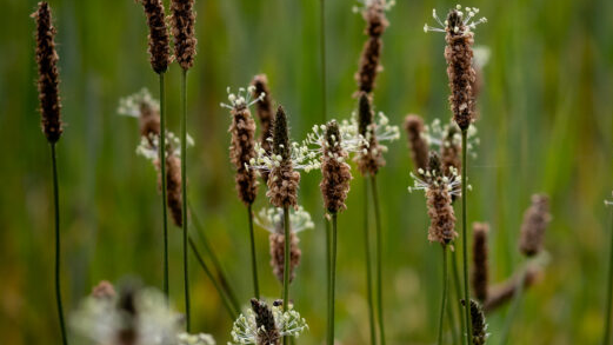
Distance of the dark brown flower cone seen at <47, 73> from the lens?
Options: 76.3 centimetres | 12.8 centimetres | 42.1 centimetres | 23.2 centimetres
42.1 centimetres
